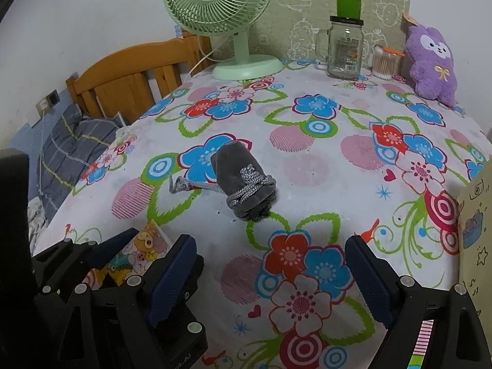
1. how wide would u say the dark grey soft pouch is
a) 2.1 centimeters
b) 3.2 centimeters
b
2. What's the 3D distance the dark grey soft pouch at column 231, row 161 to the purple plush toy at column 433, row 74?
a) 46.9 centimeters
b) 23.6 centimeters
a
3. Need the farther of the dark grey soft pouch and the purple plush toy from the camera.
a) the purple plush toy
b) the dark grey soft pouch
a
